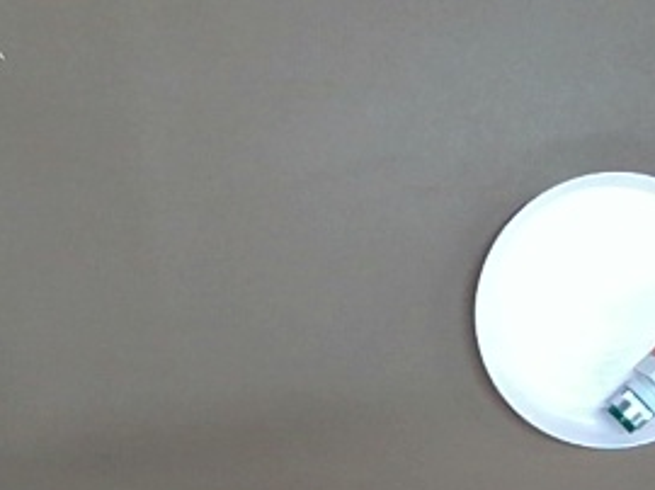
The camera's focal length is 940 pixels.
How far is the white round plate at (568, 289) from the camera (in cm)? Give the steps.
Physical size ≈ 18.5 cm
Opposite edges: (613, 173), (613, 449)
Size in pixels = 449 - 173 = 276 px
Distance = focal length · physical size / size in pixels = 940 · 18.5 / 276 = 63.0 cm
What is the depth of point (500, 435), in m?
0.648
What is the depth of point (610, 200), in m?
0.626
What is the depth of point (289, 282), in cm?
63.6
